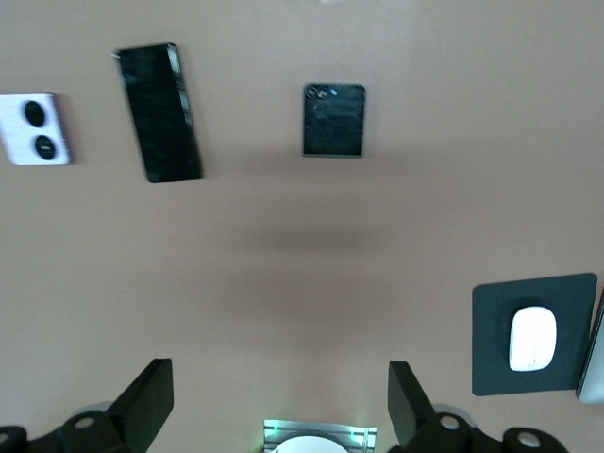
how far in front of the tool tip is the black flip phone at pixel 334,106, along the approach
27.3 cm

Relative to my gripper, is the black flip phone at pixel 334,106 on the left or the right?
right

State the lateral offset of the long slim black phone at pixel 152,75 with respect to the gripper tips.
left by 16.6 cm

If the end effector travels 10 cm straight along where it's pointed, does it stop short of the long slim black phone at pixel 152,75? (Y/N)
Y

